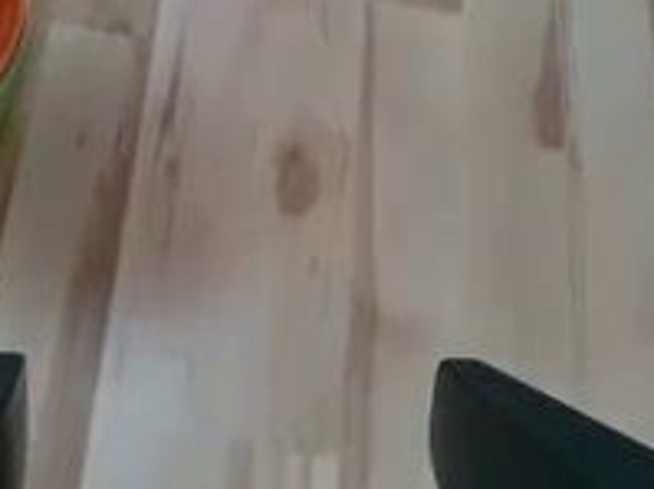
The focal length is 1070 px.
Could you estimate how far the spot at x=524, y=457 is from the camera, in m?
The spot at x=524, y=457 sits about 0.090 meters away.
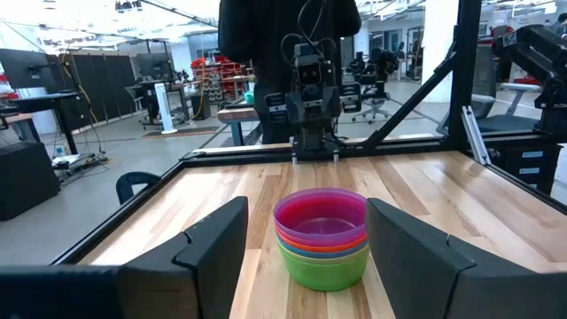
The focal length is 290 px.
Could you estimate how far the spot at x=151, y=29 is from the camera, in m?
The spot at x=151, y=29 sits about 4.891 meters away.
